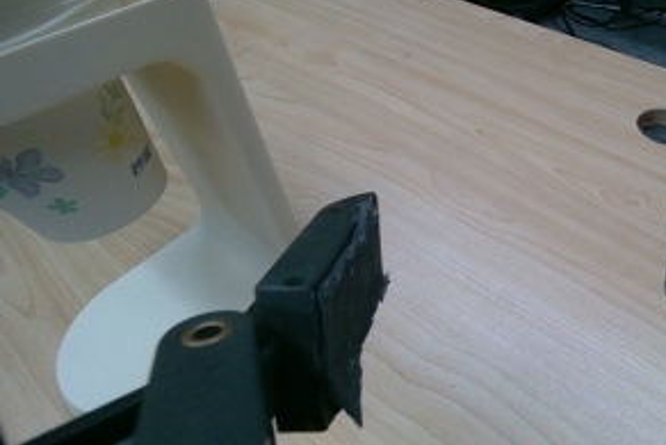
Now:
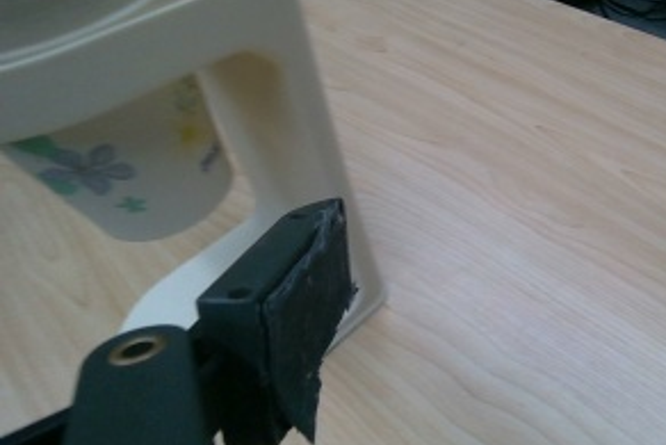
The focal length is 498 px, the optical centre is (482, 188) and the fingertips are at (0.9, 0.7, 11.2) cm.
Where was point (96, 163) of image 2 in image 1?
[23, 167]
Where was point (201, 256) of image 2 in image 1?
[148, 262]
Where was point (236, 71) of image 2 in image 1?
[160, 82]
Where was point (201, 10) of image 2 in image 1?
[118, 24]
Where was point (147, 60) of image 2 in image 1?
[65, 69]
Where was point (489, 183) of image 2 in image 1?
[429, 185]
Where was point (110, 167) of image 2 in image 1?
[38, 171]
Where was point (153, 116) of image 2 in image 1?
[78, 122]
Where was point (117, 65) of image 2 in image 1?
[35, 73]
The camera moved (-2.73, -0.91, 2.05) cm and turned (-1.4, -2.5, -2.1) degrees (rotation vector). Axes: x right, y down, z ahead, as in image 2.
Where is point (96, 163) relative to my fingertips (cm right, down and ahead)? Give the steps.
Match in image 1: (23, 167)
Lens distortion: small
Without the rotation = (23, 167) rotated by (1.4, 2.5, 2.1) degrees = (62, 140)
Parallax in x = 62 - 96 = -34 px
Pixels from centre = 62 - 482 = -420 px
Depth = (focal length · move right - pixels from centre · move ahead) / parallax = (498 · (-2.73) - (-420) · 2.05) / (-34) = (-1359.54 - (-861)) / (-34) = -498.54 / (-34) = 14.7 cm
Right of the camera = (x - centre x) · depth / focal length = (96 - 482) · 14.7 / 498 = -11.4 cm
Down from the camera = (y - centre y) · depth / focal length = (163 - 188) · 14.7 / 498 = -0.7 cm
From the fingertips = (right, down, depth) - fingertips = (-11.4, -0.7, 14.7) - (0.9, 0.7, 11.2) = (-12.3, -1.4, 3.5) cm
If I closed now, would that point be between the fingertips? no
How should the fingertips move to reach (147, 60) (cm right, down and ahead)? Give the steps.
Match in image 1: (65, 69)
Lens distortion: small
Without the rotation = (65, 69) rotated by (1.4, 2.5, 2.1) degrees = (103, 46)
Parallax in x = 103 - 147 = -44 px
Pixels from centre = 103 - 482 = -379 px
Depth = (focal length · move right - pixels from centre · move ahead) / parallax = (498 · (-2.73) - (-379) · 2.05) / (-44) = (-1359.54 - (-776.95)) / (-44) = -582.59 / (-44) = 13.2 cm
Right of the camera = (x - centre x) · depth / focal length = (147 - 482) · 13.2 / 498 = -8.9 cm
Down from the camera = (y - centre y) · depth / focal length = (60 - 188) · 13.2 / 498 = -3.4 cm
From the fingertips = (right, down, depth) - fingertips = (-8.9, -3.4, 13.2) - (0.9, 0.7, 11.2) = (-9.8, -4.1, 2.0) cm
If I closed now, would that point be between the fingertips? no
